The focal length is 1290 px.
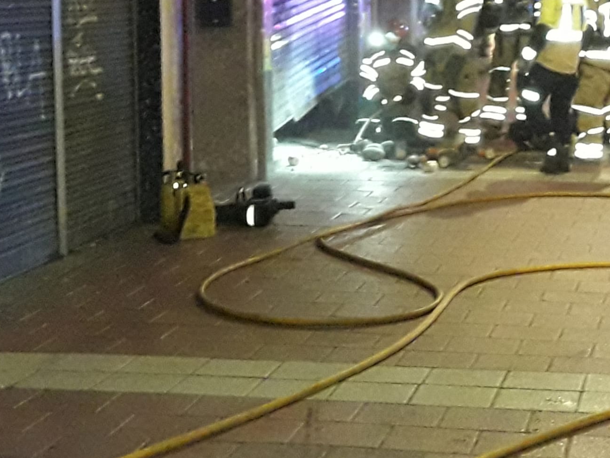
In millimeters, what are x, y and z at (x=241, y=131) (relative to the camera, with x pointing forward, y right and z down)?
(10688, -527, -809)

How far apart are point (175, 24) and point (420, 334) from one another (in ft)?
13.0

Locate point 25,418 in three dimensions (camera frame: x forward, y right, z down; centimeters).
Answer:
(535, -114, 77)

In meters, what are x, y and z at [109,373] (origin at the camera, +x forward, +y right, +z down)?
(5.93, -0.89, 0.66)

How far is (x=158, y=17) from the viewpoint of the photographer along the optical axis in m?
9.18

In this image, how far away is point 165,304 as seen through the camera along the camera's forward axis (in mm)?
7140

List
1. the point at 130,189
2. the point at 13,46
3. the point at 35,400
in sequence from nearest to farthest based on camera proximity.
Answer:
the point at 35,400 → the point at 13,46 → the point at 130,189

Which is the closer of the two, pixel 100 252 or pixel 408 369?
pixel 408 369

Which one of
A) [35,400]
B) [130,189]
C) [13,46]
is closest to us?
[35,400]

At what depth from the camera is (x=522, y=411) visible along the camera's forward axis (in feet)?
17.3

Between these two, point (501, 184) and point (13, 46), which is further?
point (501, 184)

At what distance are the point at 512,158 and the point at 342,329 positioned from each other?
19.6 feet

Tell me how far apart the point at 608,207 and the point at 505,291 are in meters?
2.75

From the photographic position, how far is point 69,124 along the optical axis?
826 cm

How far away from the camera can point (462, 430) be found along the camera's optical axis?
5.08 m

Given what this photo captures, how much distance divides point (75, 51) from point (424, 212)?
9.44 ft

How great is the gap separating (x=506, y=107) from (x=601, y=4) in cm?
290

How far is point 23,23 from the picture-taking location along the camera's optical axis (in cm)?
763

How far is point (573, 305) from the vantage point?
6.94 m

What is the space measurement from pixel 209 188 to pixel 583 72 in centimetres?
421

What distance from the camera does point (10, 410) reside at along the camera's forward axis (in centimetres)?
545

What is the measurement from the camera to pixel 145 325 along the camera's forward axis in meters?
6.74

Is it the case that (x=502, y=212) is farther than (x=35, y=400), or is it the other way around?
(x=502, y=212)
